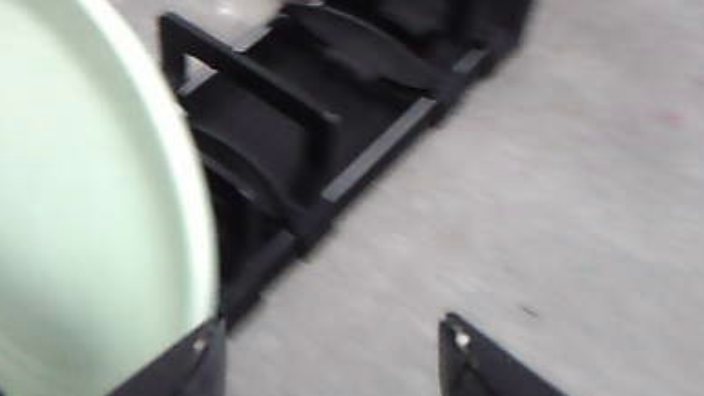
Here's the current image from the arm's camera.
To center on the green plate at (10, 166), the arm must translate left.
Along the gripper's pointing direction, the green plate lies ahead of the fingertips by 182 millimetres.
